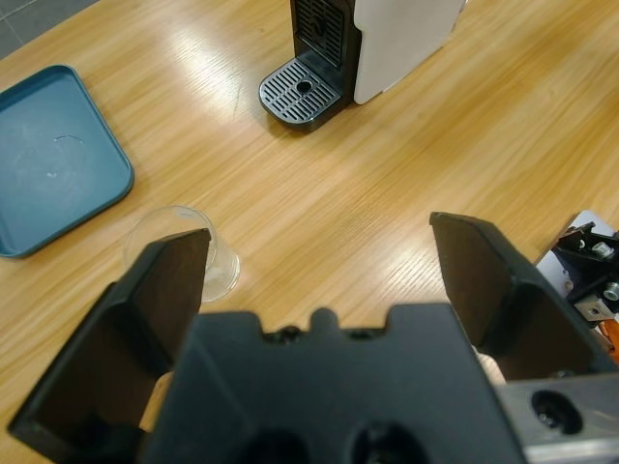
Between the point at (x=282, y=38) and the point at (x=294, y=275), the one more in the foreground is the point at (x=294, y=275).
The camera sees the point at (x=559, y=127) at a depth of 36.1 centimeters.
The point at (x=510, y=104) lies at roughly 37.0 centimeters from the camera.
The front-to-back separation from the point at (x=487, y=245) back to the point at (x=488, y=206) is 24.6 centimeters.
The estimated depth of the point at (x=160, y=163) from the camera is 34.0 centimeters.
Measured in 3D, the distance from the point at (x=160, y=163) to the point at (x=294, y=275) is 21.0 centimeters.
